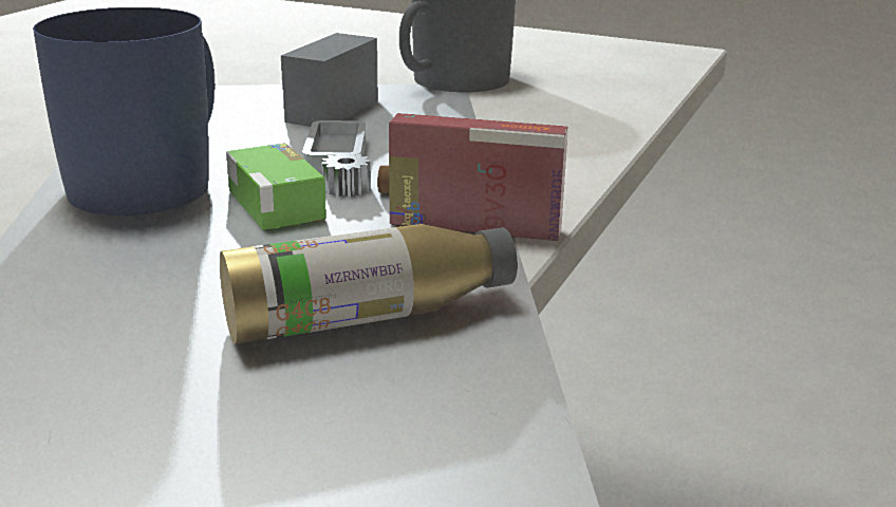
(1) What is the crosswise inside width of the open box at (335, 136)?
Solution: 0.030 metres.
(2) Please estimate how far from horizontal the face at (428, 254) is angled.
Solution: 45°.
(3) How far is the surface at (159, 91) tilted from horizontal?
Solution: 89°.
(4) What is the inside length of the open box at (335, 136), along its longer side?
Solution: 0.066 metres.
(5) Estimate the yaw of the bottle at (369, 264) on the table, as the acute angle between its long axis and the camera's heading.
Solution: 69°.
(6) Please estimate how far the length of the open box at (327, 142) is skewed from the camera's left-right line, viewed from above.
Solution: 89°.
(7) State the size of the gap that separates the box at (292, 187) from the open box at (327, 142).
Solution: 0.020 metres.
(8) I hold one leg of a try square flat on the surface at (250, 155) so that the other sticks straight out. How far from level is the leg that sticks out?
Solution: 90°.
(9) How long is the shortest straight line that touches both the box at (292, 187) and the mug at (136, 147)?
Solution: 0.012 metres.
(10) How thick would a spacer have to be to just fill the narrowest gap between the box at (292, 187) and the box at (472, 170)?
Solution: 0.040 metres.
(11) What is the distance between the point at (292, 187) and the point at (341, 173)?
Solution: 0.057 metres.
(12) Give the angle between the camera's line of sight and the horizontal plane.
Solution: 25°.
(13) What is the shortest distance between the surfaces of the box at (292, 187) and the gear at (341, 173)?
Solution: 0.016 metres.
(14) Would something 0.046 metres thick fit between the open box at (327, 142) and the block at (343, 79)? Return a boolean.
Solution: False
